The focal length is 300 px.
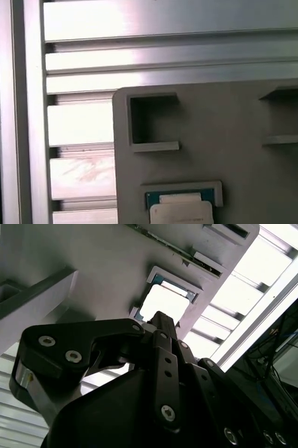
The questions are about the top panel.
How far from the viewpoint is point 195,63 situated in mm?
228

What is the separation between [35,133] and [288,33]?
8.19 inches

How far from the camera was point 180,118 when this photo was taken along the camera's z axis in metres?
0.219

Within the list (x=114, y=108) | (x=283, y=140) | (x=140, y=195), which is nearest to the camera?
(x=283, y=140)

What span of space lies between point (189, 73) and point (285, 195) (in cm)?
11.5

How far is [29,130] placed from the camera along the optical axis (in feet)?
0.771

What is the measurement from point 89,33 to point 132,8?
38mm

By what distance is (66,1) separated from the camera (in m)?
0.242

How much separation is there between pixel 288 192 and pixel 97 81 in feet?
0.540

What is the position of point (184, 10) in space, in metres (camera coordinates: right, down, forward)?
(0.028, -0.077, 0.232)

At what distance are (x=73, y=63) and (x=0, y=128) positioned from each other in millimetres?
74

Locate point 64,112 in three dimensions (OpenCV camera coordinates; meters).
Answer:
(-0.063, 0.000, 0.234)

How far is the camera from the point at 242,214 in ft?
0.677

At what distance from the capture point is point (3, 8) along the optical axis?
0.246m

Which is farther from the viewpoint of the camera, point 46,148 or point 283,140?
point 46,148

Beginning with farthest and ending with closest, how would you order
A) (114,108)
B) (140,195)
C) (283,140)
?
(114,108) → (140,195) → (283,140)

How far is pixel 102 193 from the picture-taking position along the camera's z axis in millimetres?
225

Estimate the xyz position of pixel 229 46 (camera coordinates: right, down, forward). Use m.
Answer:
(0.062, -0.050, 0.227)

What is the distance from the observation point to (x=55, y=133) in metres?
0.233

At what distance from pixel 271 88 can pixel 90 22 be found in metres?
0.143

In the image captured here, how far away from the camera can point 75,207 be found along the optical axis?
227 millimetres

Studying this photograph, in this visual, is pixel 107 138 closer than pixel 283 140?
No
